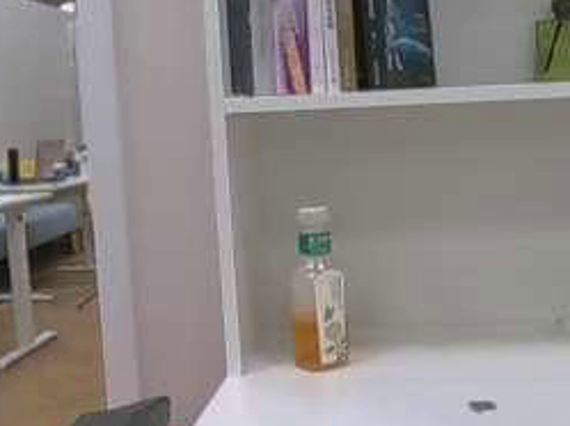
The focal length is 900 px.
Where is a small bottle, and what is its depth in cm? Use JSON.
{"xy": [319, 308], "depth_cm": 112.3}
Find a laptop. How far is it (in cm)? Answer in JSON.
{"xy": [390, 417], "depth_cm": 92.8}
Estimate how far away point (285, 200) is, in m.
1.344
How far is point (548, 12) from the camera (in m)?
1.282
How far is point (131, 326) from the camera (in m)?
1.389
